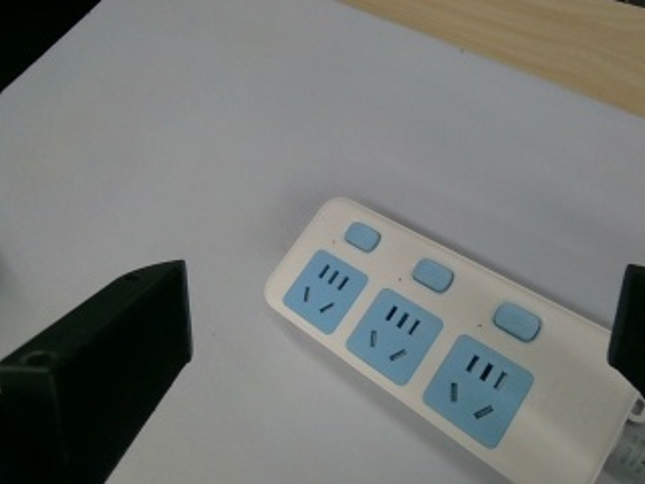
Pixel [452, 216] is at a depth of 23.9 centimeters.
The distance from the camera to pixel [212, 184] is 31.6 centimeters.
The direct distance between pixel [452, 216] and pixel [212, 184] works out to 17.0 centimeters.
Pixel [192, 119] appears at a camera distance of 35.4 centimeters.
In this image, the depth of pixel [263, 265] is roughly 27.1 centimeters.
